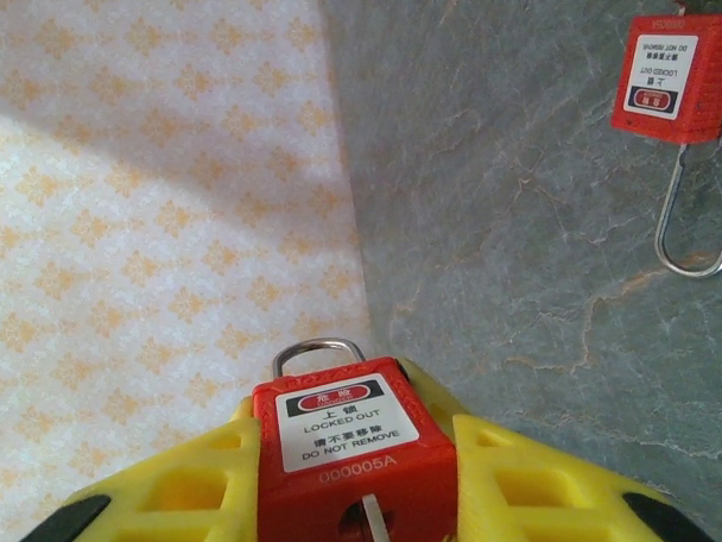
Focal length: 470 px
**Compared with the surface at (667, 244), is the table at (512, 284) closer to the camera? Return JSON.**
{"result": false}

